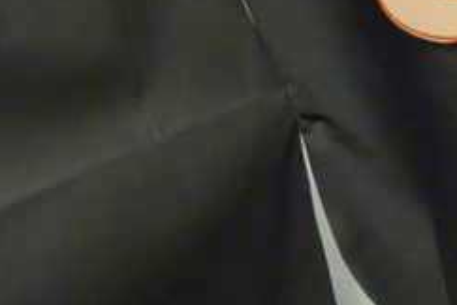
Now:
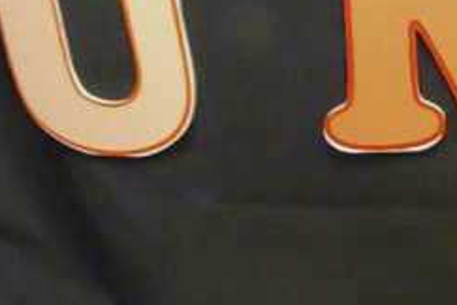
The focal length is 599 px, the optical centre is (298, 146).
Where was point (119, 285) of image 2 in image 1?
out of view
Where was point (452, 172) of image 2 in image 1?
out of view
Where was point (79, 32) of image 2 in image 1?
out of view
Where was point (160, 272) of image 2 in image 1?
out of view
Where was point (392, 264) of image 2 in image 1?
out of view
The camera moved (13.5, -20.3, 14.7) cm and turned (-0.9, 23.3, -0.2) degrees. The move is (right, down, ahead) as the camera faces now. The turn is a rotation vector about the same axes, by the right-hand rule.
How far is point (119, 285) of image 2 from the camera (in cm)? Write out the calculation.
Same point in image 1: out of view, so can't triangulate
Depth by eye ≈ 86.2 cm
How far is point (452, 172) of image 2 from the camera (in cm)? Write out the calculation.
Same point in image 1: out of view, so can't triangulate
Depth by eye ≈ 59.6 cm
